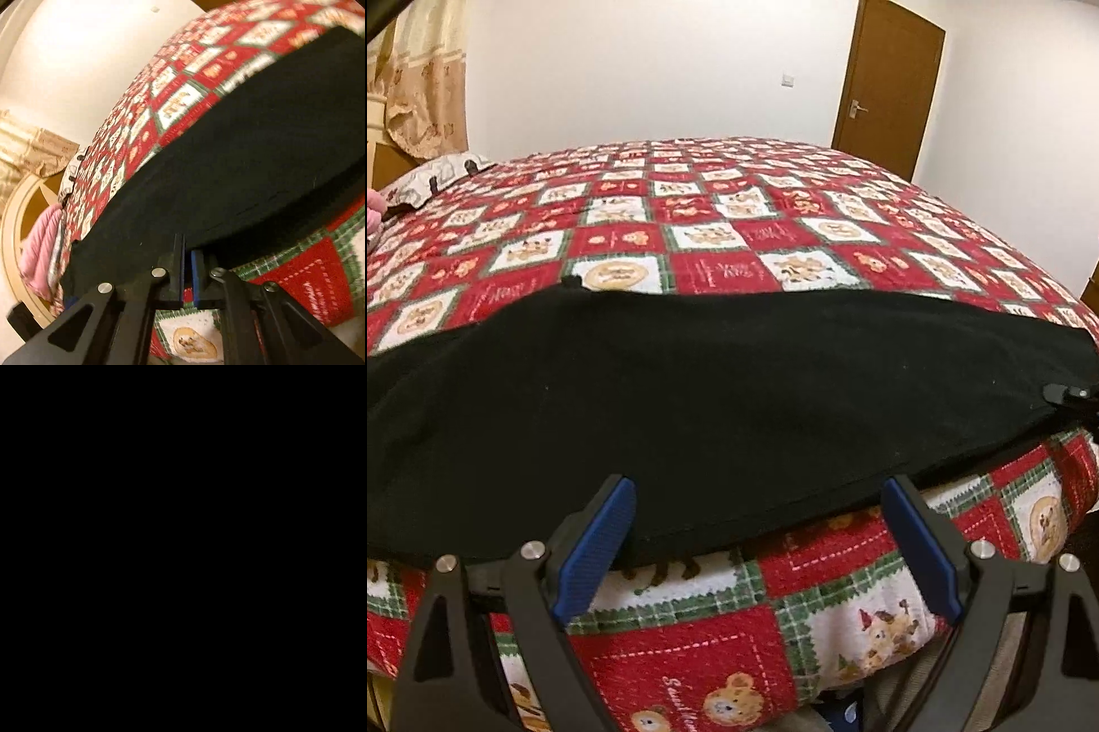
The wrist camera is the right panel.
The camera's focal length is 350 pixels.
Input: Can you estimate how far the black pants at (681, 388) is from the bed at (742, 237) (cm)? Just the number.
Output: 24.5
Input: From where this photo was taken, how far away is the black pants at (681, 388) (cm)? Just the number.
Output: 16.7
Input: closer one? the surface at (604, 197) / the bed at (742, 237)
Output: bed at (742, 237)
